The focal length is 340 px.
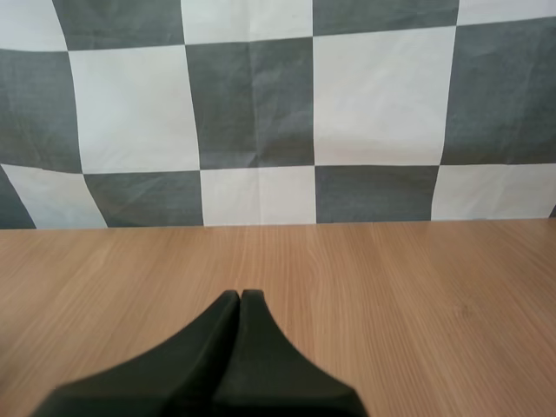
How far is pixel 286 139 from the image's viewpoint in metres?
0.437

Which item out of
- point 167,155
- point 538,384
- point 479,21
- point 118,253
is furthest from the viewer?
point 167,155

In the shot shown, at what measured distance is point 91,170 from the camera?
456 mm

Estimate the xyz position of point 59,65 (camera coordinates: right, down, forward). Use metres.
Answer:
(-0.281, -0.187, 0.425)

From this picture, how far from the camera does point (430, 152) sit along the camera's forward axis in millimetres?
416

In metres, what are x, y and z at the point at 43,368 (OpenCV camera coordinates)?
(-0.196, 0.130, 0.276)

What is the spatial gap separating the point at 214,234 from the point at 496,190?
0.372m

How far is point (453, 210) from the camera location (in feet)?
1.462

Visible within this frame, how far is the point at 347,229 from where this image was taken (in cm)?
44.9

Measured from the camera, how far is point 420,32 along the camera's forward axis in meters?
0.371

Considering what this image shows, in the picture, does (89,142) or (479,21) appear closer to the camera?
(479,21)

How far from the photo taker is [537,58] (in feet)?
1.178

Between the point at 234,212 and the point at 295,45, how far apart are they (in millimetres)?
226

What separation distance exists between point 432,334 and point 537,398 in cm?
7.8

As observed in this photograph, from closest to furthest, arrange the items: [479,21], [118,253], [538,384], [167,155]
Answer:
[538,384] < [479,21] < [118,253] < [167,155]

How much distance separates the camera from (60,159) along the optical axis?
456mm

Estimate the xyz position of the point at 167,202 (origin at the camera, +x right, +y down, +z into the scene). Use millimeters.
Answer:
(-157, -13, 469)

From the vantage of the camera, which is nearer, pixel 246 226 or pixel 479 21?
pixel 479 21

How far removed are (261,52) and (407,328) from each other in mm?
343

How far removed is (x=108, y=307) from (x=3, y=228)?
39.2cm

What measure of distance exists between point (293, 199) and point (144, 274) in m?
0.210

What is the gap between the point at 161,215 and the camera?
47.4cm

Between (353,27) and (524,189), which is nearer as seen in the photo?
(353,27)
